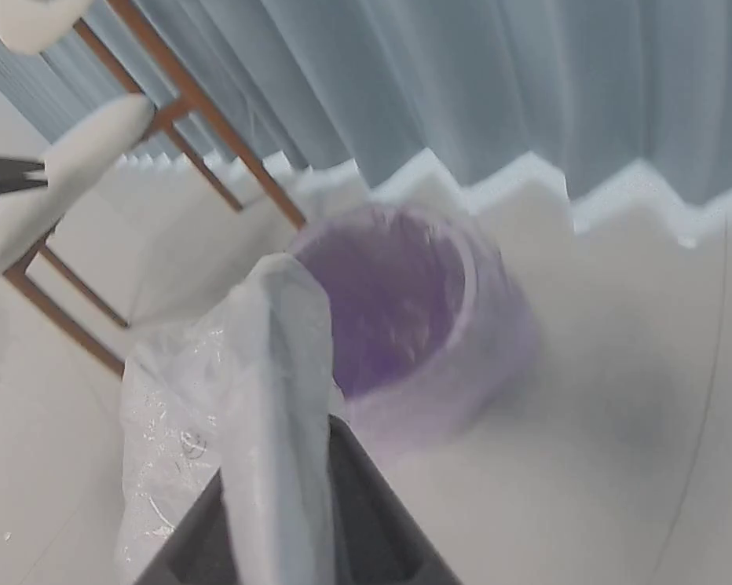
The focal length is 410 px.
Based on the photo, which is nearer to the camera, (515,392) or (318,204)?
(515,392)

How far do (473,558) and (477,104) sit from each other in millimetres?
591

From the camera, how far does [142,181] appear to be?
137.4 cm

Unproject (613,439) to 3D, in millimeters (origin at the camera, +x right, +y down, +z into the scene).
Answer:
(274, 168, 418)

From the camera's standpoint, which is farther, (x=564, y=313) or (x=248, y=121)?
(x=248, y=121)

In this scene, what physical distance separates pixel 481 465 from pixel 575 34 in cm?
49.7

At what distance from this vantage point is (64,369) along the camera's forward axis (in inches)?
35.90

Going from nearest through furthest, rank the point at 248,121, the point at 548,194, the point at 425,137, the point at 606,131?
the point at 606,131 < the point at 548,194 < the point at 425,137 < the point at 248,121

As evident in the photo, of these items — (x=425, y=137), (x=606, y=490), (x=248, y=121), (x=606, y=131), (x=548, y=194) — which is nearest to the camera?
(x=606, y=490)

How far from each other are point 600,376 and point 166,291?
2.961ft

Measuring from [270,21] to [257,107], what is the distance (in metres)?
0.212

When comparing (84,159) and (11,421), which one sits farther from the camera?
(11,421)

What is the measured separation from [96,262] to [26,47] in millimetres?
788

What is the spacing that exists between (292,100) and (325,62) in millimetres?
202

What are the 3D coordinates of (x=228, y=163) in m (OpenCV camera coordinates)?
(-0.413, -0.385, 1.138)

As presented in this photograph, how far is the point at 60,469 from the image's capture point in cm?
71.1

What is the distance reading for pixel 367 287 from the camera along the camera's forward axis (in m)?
0.471

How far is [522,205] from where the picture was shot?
645mm

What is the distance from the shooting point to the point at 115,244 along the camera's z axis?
1177 mm

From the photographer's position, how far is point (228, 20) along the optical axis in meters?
0.625

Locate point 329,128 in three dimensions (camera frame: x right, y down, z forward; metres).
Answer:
(-0.073, -0.349, 0.820)

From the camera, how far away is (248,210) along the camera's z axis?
3.185 ft

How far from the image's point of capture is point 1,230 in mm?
401
